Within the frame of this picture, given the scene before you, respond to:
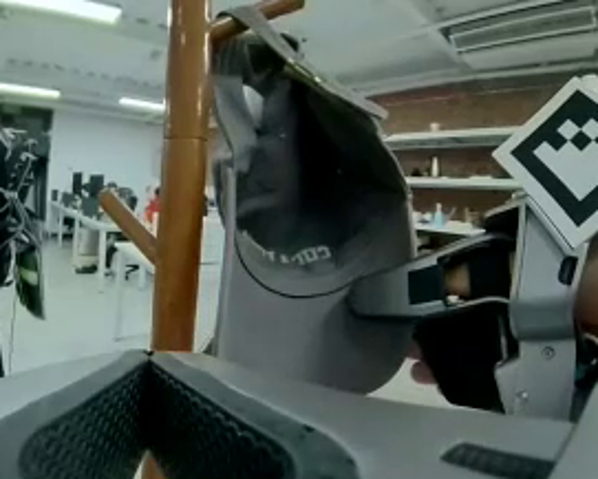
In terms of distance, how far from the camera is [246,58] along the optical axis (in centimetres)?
22.6

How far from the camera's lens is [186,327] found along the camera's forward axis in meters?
0.217

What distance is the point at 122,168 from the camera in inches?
167.07

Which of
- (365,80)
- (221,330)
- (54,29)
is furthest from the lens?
(365,80)

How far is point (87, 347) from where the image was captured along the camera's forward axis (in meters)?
1.980

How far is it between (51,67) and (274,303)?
472.1 cm

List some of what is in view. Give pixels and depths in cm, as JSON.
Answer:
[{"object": "coat stand", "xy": [186, 71], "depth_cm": 20.0}]

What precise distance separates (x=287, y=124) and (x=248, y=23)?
0.257ft

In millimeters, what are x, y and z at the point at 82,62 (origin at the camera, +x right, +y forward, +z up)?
(-2535, 3186, 2251)

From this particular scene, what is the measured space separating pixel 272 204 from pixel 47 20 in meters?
3.513

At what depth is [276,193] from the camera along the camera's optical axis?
24.6 centimetres

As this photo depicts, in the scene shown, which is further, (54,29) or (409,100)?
(409,100)

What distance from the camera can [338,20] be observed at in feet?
9.557

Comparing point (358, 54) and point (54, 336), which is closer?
point (54, 336)

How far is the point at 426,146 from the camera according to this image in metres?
3.657

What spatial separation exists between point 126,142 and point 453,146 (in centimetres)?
409.3

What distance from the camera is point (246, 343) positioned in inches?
8.23

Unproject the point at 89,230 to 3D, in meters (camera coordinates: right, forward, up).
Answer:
(-2.386, 3.372, 0.049)
